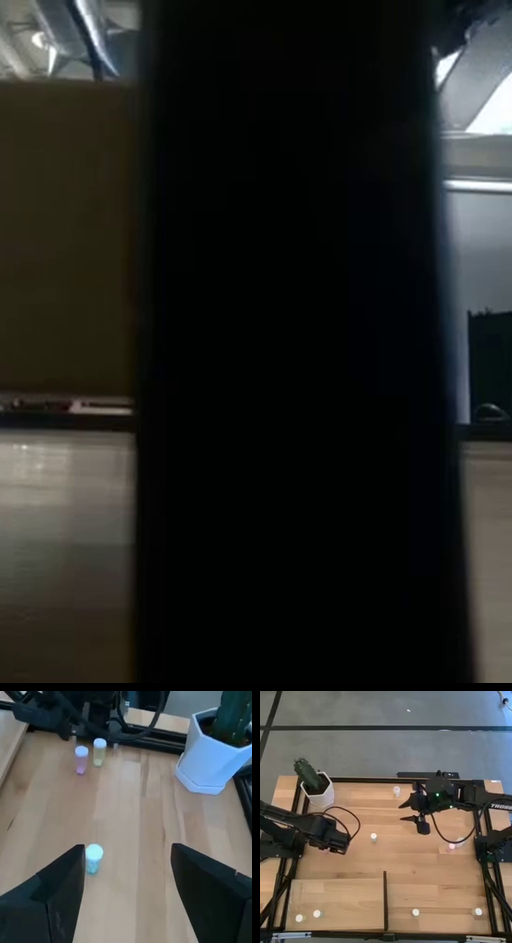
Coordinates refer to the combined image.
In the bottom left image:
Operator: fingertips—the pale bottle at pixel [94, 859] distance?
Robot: 9 inches
